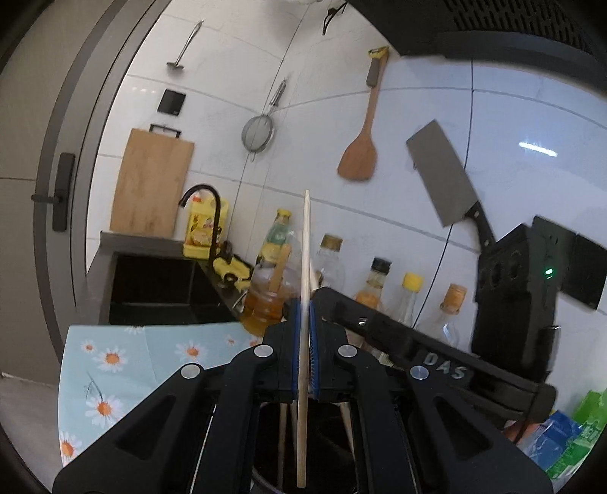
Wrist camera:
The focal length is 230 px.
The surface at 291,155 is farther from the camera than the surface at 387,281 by 25.3 centimetres.
